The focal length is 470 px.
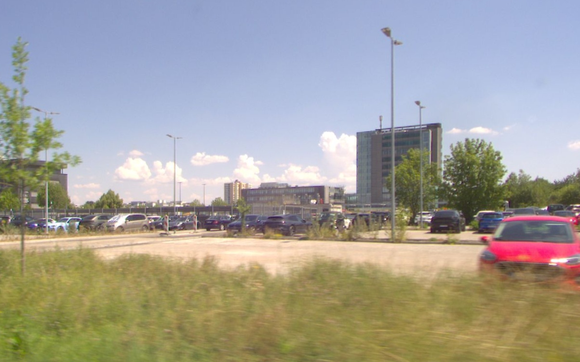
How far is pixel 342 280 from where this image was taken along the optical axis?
8.46 meters

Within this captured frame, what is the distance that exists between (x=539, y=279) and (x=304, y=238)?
18578mm

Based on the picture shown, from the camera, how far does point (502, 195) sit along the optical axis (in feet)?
174

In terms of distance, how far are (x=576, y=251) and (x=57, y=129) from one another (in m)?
9.64

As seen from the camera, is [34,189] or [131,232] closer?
[34,189]

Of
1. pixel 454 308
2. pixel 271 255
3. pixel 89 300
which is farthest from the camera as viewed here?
pixel 271 255

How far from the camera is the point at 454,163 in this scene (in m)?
54.1

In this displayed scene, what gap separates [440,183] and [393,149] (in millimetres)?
34665

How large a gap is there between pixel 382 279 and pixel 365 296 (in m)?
0.58

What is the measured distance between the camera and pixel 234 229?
30.6 meters

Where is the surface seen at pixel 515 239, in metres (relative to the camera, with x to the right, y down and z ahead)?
(4.87, 1.26, 10.84)

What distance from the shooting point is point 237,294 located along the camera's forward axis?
277 inches

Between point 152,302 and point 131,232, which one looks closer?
point 152,302

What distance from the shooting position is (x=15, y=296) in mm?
7006

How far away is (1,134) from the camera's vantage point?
27.9 feet

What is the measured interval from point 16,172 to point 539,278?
9.72m

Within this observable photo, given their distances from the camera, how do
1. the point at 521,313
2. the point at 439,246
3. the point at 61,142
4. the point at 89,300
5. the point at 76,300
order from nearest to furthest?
the point at 521,313 → the point at 89,300 → the point at 76,300 → the point at 61,142 → the point at 439,246

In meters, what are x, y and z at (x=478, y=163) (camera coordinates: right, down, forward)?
(19.43, -1.60, 51.93)

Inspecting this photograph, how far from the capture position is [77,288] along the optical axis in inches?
297

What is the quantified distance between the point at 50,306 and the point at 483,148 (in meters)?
54.4

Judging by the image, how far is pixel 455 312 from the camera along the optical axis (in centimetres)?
617

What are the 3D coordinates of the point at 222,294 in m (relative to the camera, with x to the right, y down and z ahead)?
(-1.02, 1.66, 6.99)

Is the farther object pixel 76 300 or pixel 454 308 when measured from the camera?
pixel 76 300
